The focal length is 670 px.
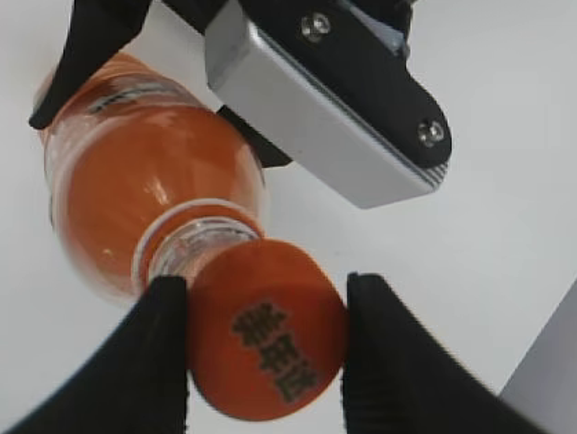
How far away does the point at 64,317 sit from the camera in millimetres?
377

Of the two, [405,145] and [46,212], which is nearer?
[405,145]

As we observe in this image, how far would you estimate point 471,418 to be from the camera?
0.255 feet

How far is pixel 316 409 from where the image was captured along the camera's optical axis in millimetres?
462

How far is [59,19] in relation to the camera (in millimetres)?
332

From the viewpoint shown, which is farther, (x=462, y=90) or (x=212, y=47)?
(x=462, y=90)

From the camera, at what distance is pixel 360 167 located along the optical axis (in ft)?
0.60

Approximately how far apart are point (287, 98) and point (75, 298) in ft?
0.82

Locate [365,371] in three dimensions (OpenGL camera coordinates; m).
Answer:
(0.011, -0.022, -0.100)

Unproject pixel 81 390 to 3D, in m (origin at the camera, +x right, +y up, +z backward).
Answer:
(-0.025, -0.021, -0.083)

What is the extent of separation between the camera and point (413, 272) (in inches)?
18.09

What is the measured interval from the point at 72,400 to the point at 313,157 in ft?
0.39

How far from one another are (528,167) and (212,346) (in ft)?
1.33

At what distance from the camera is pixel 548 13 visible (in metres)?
0.44

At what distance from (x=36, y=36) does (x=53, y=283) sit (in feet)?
0.43

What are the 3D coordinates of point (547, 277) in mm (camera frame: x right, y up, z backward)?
(191, -44, -507)

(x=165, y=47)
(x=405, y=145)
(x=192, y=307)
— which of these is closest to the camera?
(x=192, y=307)

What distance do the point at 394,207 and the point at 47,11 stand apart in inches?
9.31

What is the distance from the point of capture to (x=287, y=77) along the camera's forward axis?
0.543ft

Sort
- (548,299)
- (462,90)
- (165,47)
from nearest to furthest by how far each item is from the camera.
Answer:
(165,47) → (462,90) → (548,299)

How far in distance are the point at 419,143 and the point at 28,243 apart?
25.1cm

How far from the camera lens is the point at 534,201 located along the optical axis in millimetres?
480
